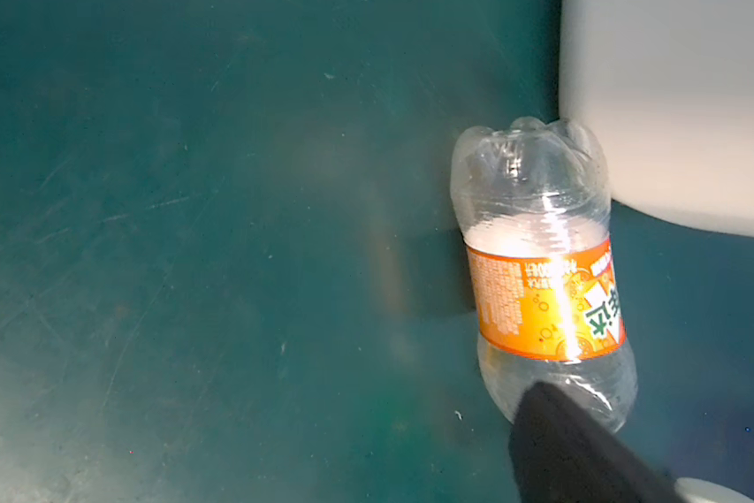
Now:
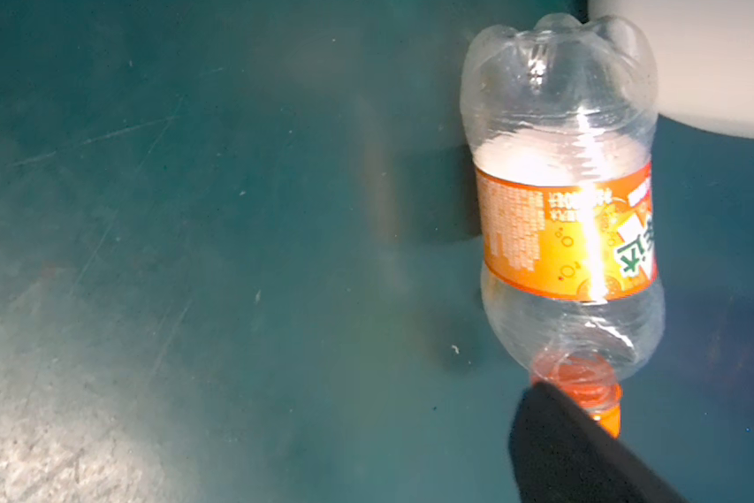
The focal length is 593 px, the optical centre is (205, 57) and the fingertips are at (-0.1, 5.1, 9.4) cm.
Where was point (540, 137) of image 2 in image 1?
[515, 216]
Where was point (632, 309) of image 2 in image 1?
[604, 368]
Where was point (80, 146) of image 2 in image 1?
[147, 210]
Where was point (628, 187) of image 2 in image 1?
[590, 259]
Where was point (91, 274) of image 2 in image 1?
[151, 315]
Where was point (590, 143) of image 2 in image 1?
[555, 220]
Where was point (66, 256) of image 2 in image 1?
[133, 298]
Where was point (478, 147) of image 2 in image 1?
[467, 228]
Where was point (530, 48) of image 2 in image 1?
[503, 144]
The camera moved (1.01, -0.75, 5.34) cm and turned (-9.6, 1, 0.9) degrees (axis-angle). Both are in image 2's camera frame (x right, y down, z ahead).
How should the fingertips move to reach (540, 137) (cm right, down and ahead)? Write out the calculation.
Same point in image 1: (515, 216)
Lens distortion: small
With the camera's turn undone = (515, 216) rotated by (9.6, -1, -0.9) degrees = (495, 108)
Parallax in x = 495 - 540 = -45 px
Pixels from centre = 495 - 205 = 290 px
Depth = (focal length × move right - pixels from centre × move ahead) / parallax = (593 × 1.01 - 290 × 5.34) / (-45) = (598.93 - 1548.6) / (-45) = -949.67 / (-45) = 21.1 cm
Right of the camera ≈ 11.9 cm
Down from the camera ≈ 2.6 cm
From the fingertips = (right, down, depth) - fingertips = (11.9, 2.6, 21.1) - (-0.1, 5.1, 9.4) = (12.0, -2.5, 11.7) cm
Between the fingers? no
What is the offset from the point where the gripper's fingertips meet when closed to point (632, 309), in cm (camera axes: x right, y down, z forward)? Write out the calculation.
Same point in image 1: (604, 368)
Lens distortion: small
With the camera's turn undone = (604, 368) rotated by (9.6, -1, -0.9) degrees = (567, 242)
Parallax in y = 242 - 309 = -67 px
Pixels from centre = 242 - 57 = 185 px
Depth = (focal length × move down - pixels from centre × move ahead) / parallax = (593 × (-0.75) - 185 × 5.34) / (-67) = (-444.75 - 987.9) / (-67) = -1432.65 / (-67) = 21.4 cm
Right of the camera ≈ 15.5 cm
Down from the camera ≈ 8.4 cm
From the fingertips = (right, down, depth) - fingertips = (15.5, 8.4, 21.4) - (-0.1, 5.1, 9.4) = (15.6, 3.3, 12.0) cm
Between the fingers? no
